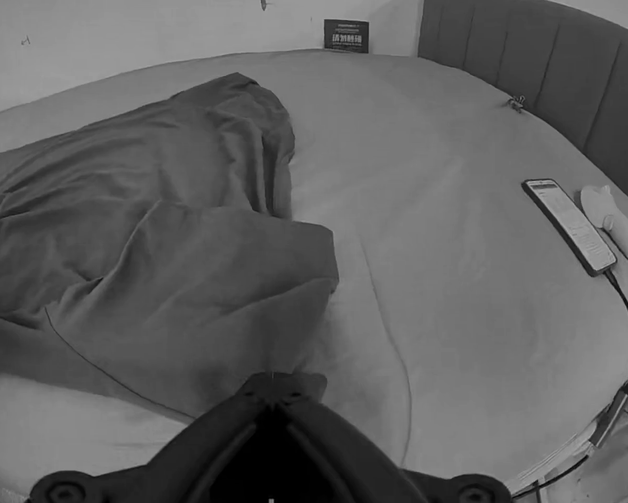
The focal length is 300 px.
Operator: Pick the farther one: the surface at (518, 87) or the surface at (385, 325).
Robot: The surface at (518, 87)
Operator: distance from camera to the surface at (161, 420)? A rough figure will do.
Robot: 15 centimetres
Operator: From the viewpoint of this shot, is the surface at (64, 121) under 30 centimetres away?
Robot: Nope
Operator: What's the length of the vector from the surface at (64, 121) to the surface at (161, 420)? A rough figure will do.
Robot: 68 centimetres
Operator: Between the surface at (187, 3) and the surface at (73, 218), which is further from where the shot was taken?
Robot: The surface at (187, 3)
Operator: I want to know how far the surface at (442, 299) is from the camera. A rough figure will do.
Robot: 22 centimetres
